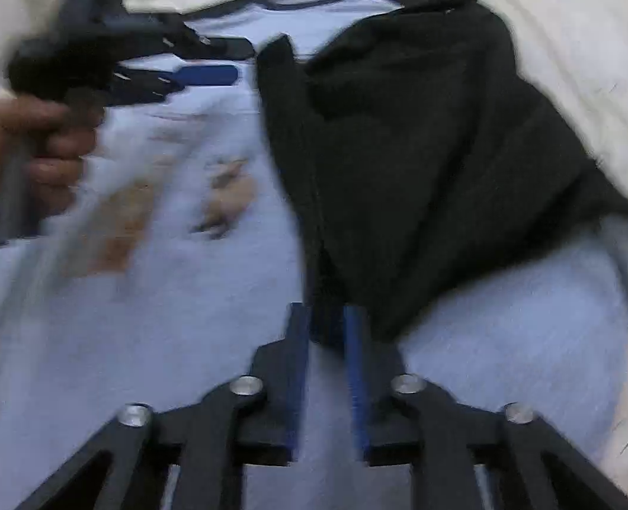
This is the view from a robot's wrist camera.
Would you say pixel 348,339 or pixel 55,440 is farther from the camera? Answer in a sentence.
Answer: Of pixel 348,339 and pixel 55,440, the one farther from the camera is pixel 55,440.
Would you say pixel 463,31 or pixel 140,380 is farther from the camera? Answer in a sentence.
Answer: Of pixel 463,31 and pixel 140,380, the one farther from the camera is pixel 463,31.
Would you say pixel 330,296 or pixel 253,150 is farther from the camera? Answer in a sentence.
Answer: Of pixel 330,296 and pixel 253,150, the one farther from the camera is pixel 253,150.
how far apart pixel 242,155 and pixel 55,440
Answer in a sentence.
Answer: The estimated distance from pixel 55,440 to pixel 242,155 is 23.3 cm.
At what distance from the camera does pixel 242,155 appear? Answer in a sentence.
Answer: The distance between the lens and pixel 242,155 is 23.9 cm.
